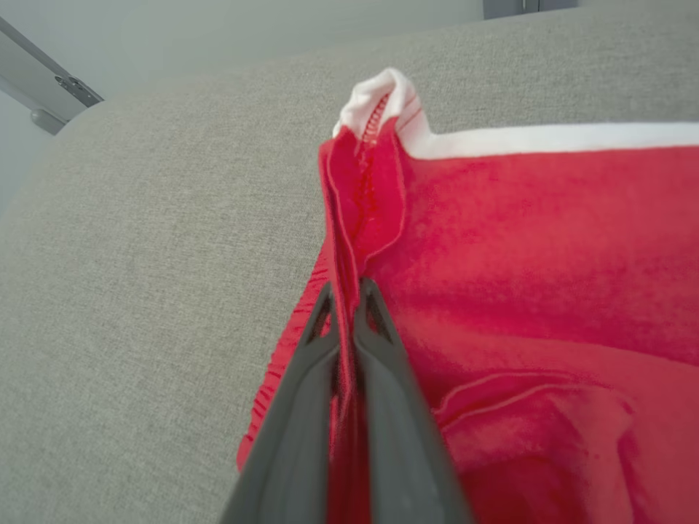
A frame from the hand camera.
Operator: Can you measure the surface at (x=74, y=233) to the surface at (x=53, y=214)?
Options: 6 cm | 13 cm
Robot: 6 cm
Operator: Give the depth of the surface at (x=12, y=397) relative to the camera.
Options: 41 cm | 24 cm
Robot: 24 cm
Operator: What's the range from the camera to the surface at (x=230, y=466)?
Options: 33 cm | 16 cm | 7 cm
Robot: 16 cm
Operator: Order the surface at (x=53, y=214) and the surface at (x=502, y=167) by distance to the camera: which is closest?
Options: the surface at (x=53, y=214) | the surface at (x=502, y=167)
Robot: the surface at (x=502, y=167)
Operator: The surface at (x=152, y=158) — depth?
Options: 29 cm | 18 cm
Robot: 29 cm
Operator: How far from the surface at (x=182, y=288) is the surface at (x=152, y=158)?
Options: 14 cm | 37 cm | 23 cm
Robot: 14 cm
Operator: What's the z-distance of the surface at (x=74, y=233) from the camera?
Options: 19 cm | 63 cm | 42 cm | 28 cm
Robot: 28 cm
